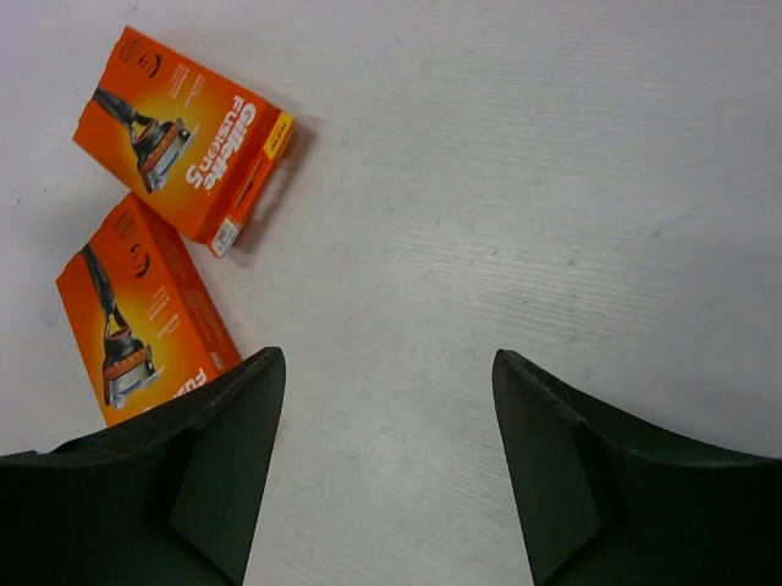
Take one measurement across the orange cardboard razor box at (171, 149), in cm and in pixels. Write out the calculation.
Real span ~ 9.8 cm
Edge pixels: (144, 201), (213, 72)
Span in pixels = sqrt((213 - 144)**2 + (201 - 72)**2) = 146 px
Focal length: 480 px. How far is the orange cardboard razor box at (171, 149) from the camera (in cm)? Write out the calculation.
Distance = focal length * real span / span in pixels = 480 * 9.8 / 146 = 32.2 cm
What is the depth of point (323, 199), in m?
0.29
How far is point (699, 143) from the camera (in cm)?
20.3
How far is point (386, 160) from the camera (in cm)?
27.2
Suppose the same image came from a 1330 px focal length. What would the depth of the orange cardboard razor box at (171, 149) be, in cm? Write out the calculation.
Distance = focal length * real span / span in pixels = 1330 * 9.8 / 146 = 89.3 cm
